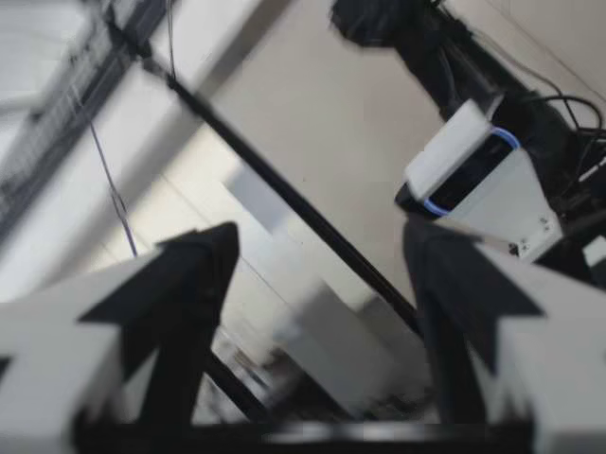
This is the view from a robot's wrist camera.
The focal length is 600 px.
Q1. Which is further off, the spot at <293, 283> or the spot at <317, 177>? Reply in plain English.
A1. My answer is the spot at <293, 283>.

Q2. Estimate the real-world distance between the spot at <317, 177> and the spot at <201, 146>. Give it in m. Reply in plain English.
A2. That's roughly 0.59 metres.

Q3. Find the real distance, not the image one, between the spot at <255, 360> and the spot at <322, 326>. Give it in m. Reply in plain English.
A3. It comes to 0.29 metres.

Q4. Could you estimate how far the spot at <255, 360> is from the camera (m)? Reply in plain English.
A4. 2.19 metres, roughly.

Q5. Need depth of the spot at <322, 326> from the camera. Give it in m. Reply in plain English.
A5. That's 2.10 metres.

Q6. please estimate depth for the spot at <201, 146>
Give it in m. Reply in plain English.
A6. It's roughly 2.15 metres from the lens.

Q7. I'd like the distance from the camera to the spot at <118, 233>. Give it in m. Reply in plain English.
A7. Maybe 2.24 metres.

